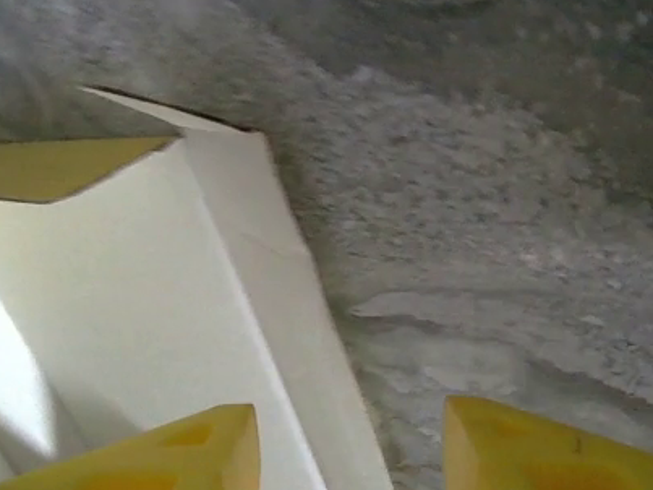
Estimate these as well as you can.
Q1. How far do the fingertips need to slide left or right to match up with the paper box located at column 135, row 304, in centimeters? Format: JSON Positive means right.
A1. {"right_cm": -6.1}

Q2. how far ahead along the gripper direction is the paper box located at column 135, row 304
Answer in centimeters. Format: JSON
A2. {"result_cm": 8.2}

